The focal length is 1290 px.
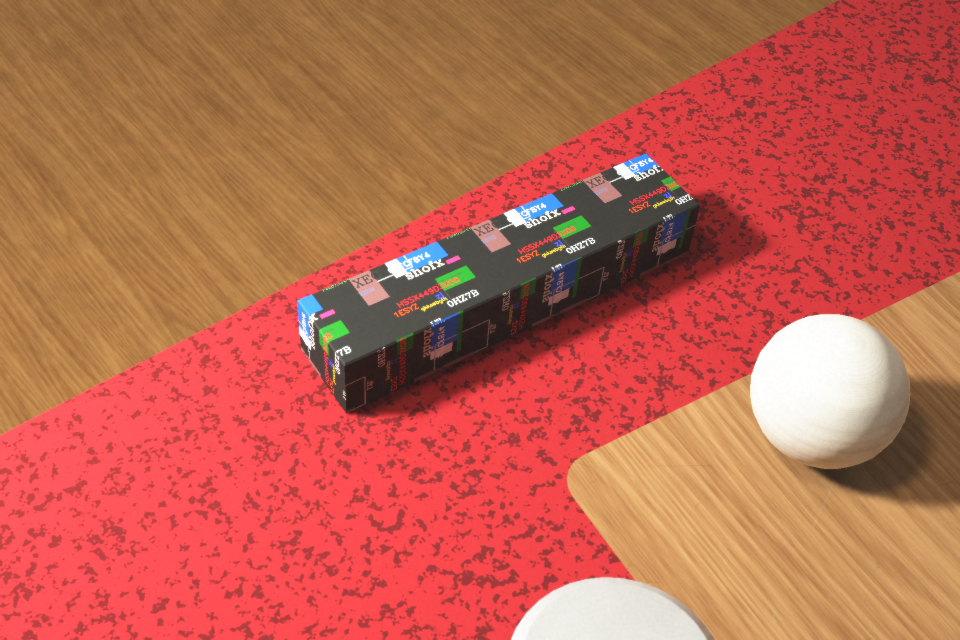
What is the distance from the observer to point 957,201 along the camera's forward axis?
0.691 meters

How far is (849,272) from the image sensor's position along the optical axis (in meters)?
0.652

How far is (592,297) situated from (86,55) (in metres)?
1.749

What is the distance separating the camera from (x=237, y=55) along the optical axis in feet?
7.177

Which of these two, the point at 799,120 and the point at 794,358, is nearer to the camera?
the point at 794,358

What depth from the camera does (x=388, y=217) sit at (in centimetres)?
195.7

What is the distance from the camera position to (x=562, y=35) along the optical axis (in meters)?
2.273

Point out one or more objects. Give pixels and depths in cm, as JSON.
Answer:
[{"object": "box", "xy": [493, 280], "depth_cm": 58.7}]

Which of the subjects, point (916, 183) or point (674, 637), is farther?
point (916, 183)

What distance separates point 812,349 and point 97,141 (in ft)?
5.562

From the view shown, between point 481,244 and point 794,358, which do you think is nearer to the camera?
point 794,358

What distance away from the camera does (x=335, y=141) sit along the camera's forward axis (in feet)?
6.763

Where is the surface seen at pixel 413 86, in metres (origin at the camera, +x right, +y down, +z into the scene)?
(-0.111, -0.391, 2.160)

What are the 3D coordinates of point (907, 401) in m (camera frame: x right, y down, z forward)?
(0.179, 0.034, 0.540)

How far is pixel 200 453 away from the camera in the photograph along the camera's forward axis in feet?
1.837

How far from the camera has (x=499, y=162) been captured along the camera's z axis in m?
2.051

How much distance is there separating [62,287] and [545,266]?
4.544 ft

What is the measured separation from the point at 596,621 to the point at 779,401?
7.35 inches
